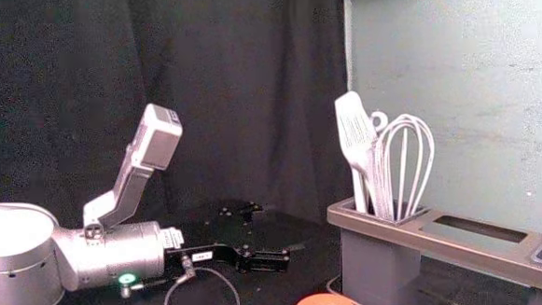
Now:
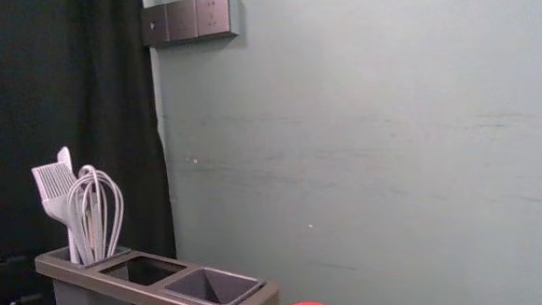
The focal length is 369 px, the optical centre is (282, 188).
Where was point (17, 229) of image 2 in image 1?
[222, 179]
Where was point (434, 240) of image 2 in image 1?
out of view
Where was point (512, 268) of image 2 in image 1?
out of view
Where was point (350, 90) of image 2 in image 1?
out of view
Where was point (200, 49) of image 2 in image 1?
out of view
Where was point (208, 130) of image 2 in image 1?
[405, 82]
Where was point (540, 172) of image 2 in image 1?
out of view
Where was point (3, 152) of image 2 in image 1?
[215, 106]
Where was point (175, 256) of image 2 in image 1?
hidden
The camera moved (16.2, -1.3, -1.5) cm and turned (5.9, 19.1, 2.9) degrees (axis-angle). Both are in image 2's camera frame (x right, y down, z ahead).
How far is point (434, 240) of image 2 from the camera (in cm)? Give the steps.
In image 1: out of view, so can't triangulate
Depth by eye ~ 72.3 cm
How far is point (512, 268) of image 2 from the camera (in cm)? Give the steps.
In image 1: out of view, so can't triangulate
Depth by eye ~ 67.1 cm
